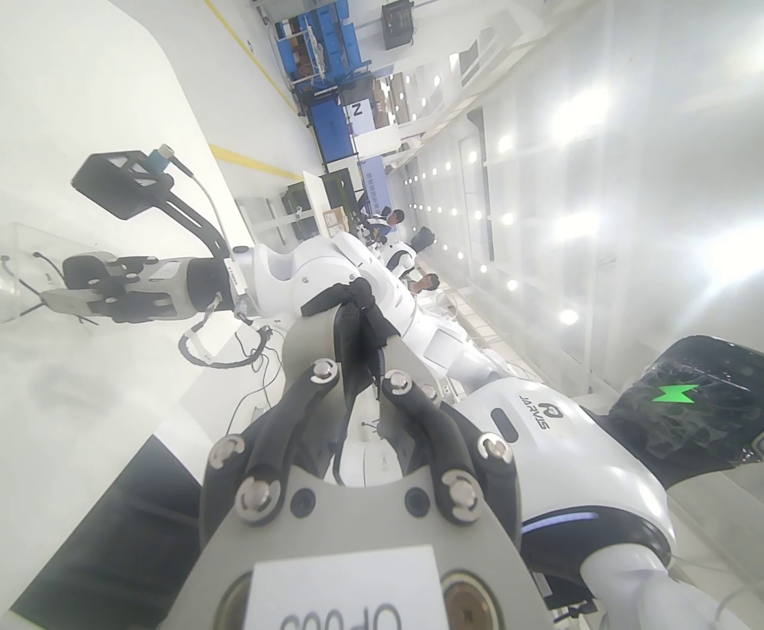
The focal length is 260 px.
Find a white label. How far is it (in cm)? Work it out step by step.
Position in the image: (388, 589)
Opposite edges: (251, 587), (440, 587)
Apparent span = 440 − 251 = 189 px
True span ≈ 3.3 cm
Depth = focal length × true span / apparent span = 260 × 3.3 / 189 = 4.5 cm
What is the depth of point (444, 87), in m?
5.451
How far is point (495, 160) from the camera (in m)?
4.939
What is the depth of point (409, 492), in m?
0.063
